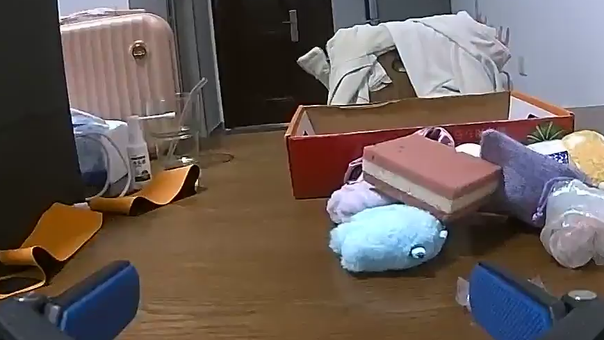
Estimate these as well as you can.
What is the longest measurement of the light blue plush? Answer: 0.091 meters
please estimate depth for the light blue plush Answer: 0.369 meters
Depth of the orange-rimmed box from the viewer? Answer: 0.550 meters
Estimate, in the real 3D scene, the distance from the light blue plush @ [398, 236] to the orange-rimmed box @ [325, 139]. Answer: 0.200 meters
